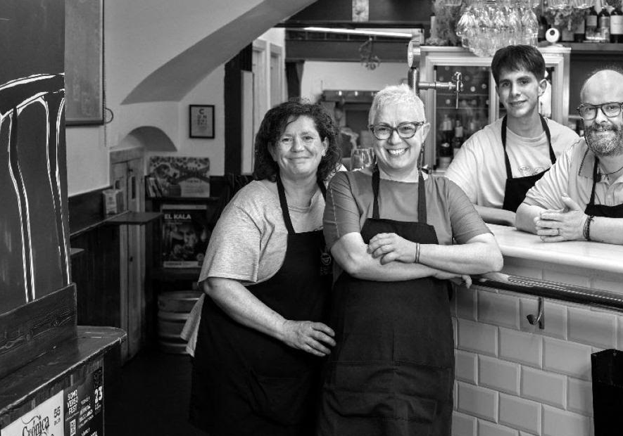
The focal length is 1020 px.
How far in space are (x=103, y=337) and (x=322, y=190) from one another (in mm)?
824

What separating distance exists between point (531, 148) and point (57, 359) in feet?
7.44

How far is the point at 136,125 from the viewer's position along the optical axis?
7406mm

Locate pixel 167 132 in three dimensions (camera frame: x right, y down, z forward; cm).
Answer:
(-114, -68, 812)

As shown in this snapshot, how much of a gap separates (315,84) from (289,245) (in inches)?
684

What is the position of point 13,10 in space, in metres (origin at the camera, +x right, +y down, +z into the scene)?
(-0.66, -0.46, 2.26)

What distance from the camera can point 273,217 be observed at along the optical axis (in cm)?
301

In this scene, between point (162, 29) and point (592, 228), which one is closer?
point (592, 228)

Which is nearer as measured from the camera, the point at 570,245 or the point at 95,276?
the point at 570,245

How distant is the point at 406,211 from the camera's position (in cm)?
277

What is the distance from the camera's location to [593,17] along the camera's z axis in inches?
261

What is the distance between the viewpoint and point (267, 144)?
3.07 metres

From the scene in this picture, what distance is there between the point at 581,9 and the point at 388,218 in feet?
13.3

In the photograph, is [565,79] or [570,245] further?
[565,79]

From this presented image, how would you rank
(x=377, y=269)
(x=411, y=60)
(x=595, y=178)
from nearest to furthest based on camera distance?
(x=377, y=269) → (x=595, y=178) → (x=411, y=60)

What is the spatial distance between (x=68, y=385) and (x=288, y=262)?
2.64ft

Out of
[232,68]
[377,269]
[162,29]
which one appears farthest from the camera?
[232,68]

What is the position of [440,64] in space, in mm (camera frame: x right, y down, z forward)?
(789, -942, 6207)

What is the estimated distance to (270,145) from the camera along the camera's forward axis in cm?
306

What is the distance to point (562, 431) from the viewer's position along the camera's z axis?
2.88m

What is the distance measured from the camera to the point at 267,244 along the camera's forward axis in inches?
118

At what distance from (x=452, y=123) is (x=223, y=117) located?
251cm

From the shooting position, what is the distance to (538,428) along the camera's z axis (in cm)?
294
